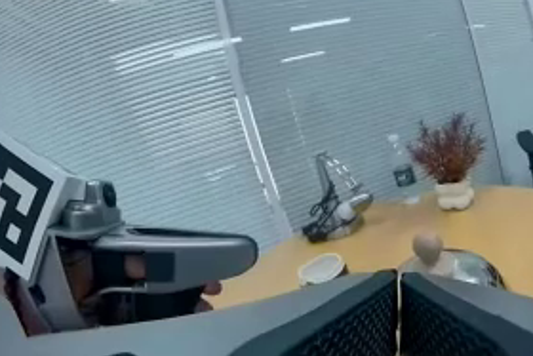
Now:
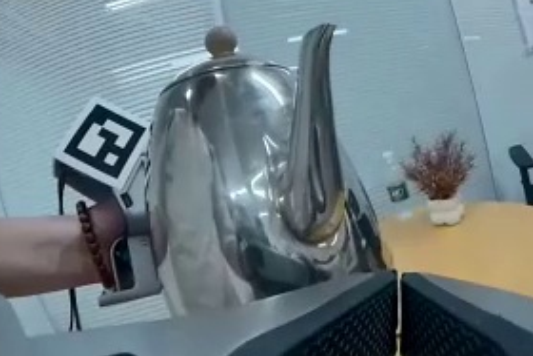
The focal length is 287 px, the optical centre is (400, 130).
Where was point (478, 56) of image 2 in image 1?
[485, 41]
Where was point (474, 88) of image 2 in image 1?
[482, 74]
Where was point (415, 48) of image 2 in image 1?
[421, 33]
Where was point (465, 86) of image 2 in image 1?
[472, 72]
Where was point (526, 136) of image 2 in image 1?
out of view
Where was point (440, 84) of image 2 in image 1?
[447, 70]
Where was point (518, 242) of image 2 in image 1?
[531, 227]
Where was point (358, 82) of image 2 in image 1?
[364, 68]
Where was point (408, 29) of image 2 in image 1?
[413, 14]
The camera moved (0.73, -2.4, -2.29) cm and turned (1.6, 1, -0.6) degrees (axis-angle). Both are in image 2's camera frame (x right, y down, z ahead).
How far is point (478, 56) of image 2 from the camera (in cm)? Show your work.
In image 1: (485, 41)
Lens distortion: small
With the camera's turn undone = (485, 41) rotated by (-1.6, -1, 0.6) degrees = (480, 51)
Shift in y = 51 - 56 = -5 px, too small to triangulate
Depth ≈ 147.7 cm
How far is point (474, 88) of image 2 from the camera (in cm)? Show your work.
In image 1: (482, 74)
Lens distortion: small
With the camera's turn undone = (482, 74) rotated by (-1.6, -1, 0.6) degrees = (477, 83)
Shift in y = 83 - 88 = -5 px, too small to triangulate
Depth ≈ 145.2 cm
